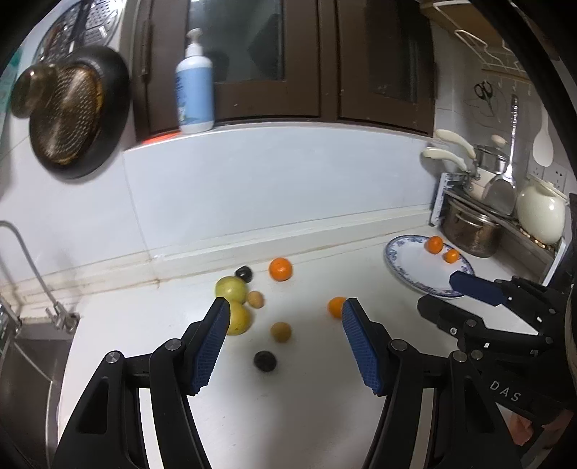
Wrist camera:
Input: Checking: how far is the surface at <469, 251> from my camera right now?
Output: ~41.6 centimetres
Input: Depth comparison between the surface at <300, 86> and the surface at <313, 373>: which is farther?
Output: the surface at <300, 86>
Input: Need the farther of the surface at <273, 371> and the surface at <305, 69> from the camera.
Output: the surface at <305, 69>
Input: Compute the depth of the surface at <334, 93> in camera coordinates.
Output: ~36.7 centimetres
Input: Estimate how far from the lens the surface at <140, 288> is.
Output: ~34.5 centimetres
